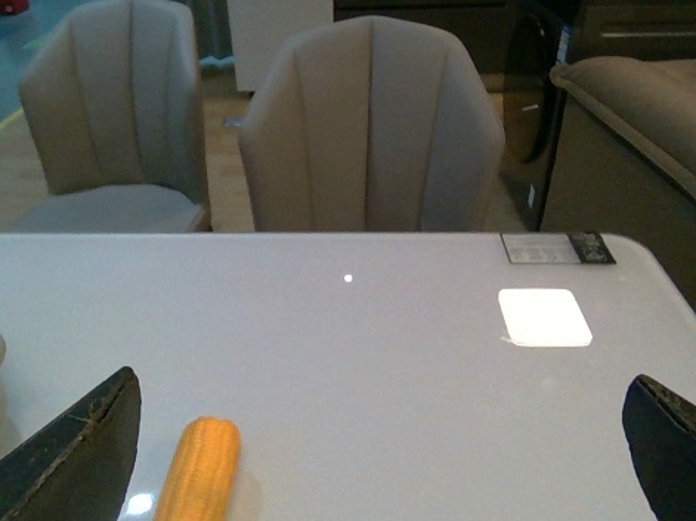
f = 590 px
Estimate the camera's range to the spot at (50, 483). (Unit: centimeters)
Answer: 7.2 centimeters.
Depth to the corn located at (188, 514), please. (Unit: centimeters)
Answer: 39.9 centimeters.
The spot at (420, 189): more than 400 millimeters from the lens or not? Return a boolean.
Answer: True
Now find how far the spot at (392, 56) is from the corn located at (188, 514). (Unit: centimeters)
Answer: 83.2 centimeters.
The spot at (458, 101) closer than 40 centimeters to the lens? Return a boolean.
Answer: False
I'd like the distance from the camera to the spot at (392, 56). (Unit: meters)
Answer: 1.016 meters.
